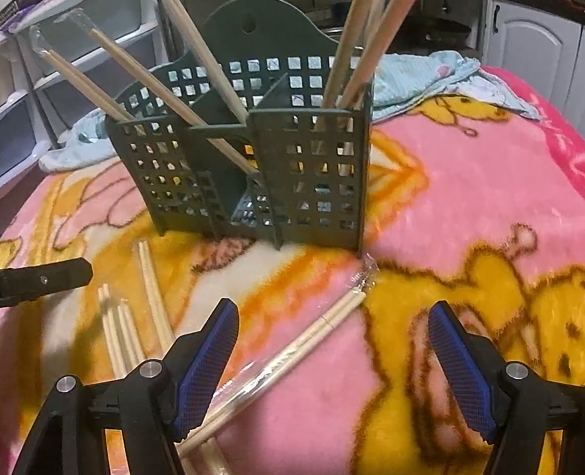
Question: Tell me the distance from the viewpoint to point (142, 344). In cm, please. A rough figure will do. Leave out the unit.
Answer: 19

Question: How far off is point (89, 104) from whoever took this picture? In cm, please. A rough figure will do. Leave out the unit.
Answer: 62

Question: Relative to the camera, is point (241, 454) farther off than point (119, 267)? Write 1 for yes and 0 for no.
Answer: 0

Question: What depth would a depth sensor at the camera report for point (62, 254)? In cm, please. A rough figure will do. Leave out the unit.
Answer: 26

